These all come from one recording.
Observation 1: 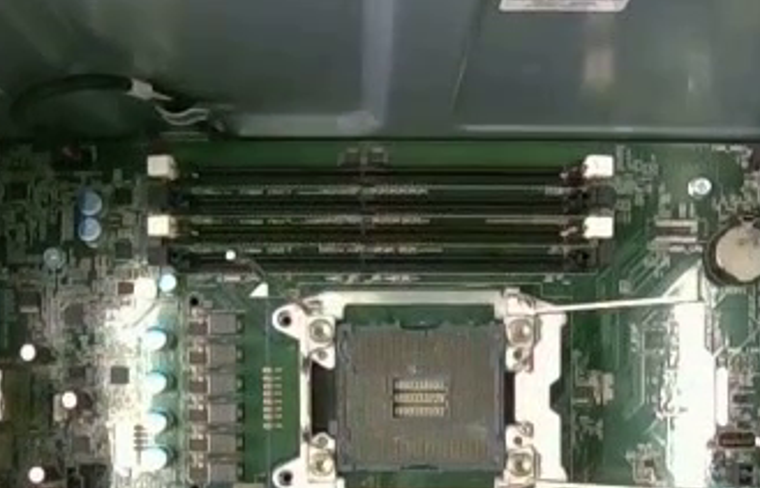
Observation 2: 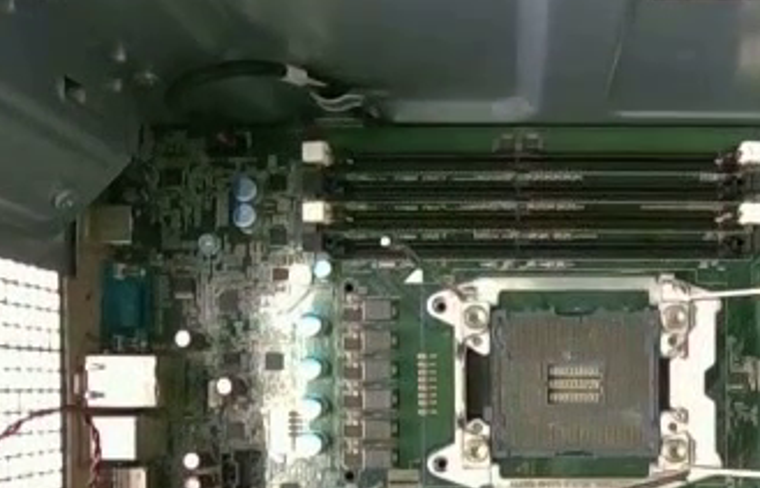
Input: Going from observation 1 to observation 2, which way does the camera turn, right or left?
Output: left
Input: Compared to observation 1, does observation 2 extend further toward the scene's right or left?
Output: left
